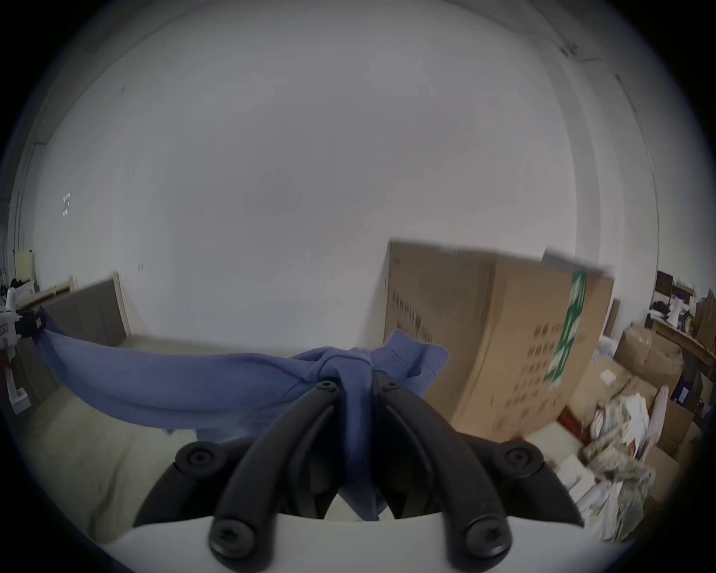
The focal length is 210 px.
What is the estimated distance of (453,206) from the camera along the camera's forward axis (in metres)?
0.819

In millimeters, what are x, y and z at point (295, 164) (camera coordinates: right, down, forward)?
(-244, -481, 725)

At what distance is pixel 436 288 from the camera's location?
0.429 m

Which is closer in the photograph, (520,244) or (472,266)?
(472,266)

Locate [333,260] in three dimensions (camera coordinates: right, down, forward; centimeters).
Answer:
(-9.5, -10.3, 83.5)

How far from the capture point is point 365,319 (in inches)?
35.76

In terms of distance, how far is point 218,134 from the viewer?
2.107ft

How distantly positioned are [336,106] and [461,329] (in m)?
0.931

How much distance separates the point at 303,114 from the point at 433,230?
746 millimetres

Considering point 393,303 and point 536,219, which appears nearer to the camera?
point 393,303

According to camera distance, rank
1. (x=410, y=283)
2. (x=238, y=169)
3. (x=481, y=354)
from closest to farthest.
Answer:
1. (x=481, y=354)
2. (x=410, y=283)
3. (x=238, y=169)

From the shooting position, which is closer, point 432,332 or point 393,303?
point 432,332

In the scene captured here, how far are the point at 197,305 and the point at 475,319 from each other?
1072 millimetres

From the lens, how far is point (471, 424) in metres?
0.316

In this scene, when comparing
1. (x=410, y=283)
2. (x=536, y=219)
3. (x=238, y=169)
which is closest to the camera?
(x=410, y=283)

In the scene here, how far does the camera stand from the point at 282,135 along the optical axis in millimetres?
685

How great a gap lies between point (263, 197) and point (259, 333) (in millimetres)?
586

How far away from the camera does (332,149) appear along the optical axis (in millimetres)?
722

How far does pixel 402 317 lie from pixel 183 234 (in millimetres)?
992

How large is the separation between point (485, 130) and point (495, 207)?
1.314ft

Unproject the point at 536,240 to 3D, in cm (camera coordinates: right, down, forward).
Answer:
(100.9, -26.1, 89.7)

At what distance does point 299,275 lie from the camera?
0.834m

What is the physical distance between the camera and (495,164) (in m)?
0.773
